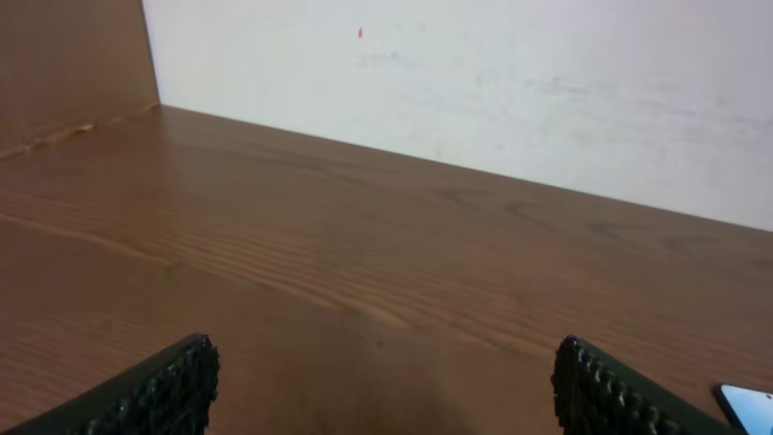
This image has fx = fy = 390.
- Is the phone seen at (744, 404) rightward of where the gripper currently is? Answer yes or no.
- Yes
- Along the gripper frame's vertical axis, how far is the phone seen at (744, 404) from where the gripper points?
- The gripper should go 0.18 m down.
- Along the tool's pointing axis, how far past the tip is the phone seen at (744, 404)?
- It's 0.13 m.
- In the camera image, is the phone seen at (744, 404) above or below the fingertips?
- In the camera image, the phone seen at (744, 404) is below the fingertips.
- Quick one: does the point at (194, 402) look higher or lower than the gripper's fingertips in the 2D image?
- The point at (194, 402) is lower in the 2D image.
